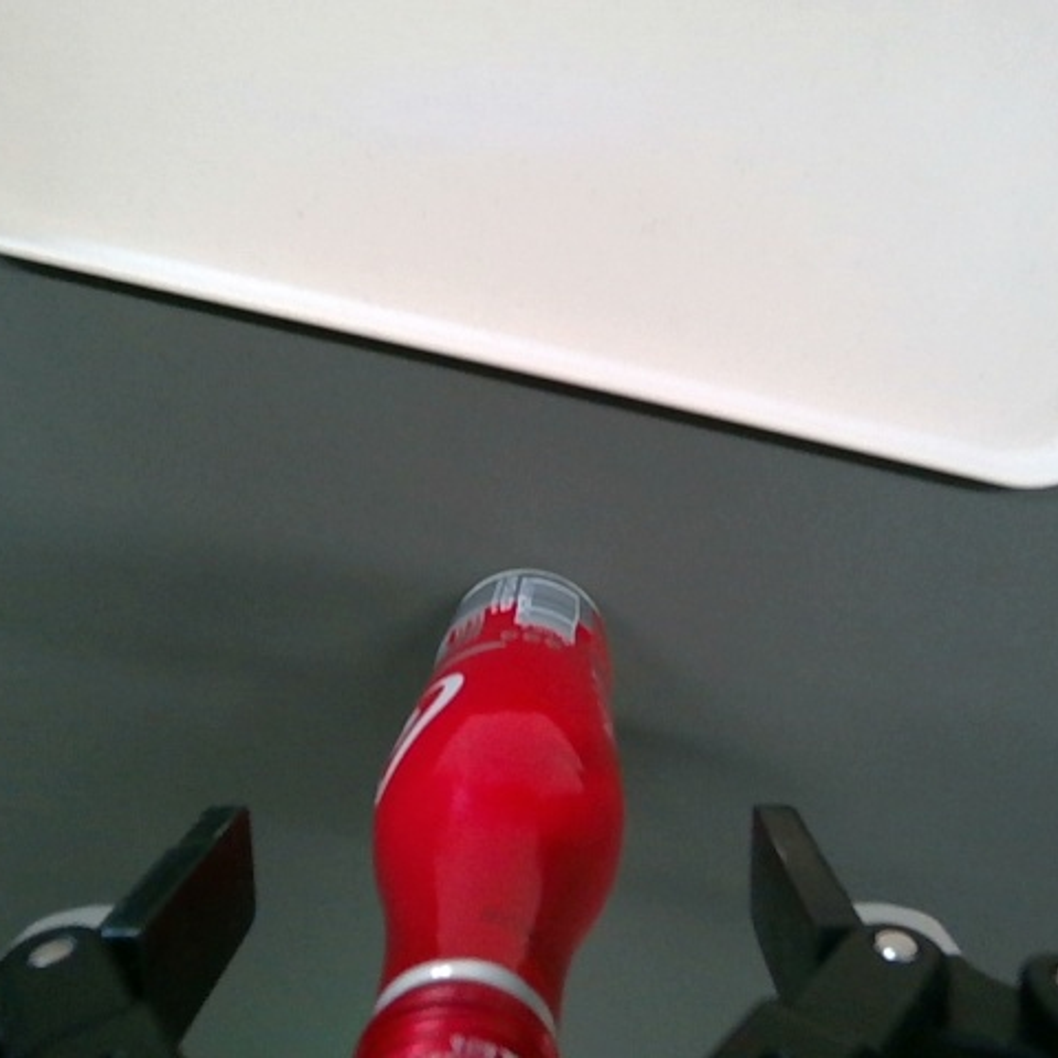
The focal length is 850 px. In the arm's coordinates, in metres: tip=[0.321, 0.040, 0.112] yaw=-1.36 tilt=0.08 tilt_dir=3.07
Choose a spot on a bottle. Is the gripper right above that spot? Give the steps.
Bottle: pixel (497, 807)
Spot straight below the gripper: (492, 821)
Gap right in the image ~ 0.000 m
Gap up in the image ~ 0.001 m
Image right, in the arm's axes = (cos(yaw), sin(yaw)) = (cos(-1.36), sin(-1.36)) = (0.209, -0.978)
Image up, in the arm's axes = (-sin(yaw), cos(yaw)) = (0.978, 0.209)
Move = gap right * image right + gap up * image up = 0.000 * (0.209, -0.978) + 0.001 * (0.978, 0.209) = (0.001, 0.000) m
New position = tip + move = (0.321, 0.040) + (0.001, 0.000) = (0.322, 0.040) m
Length of the move = sqrt(0.001**2 + 0.000**2) = 0.001 m
Lined up (within 0.02 m)? 0.001 < 0.02, so yes
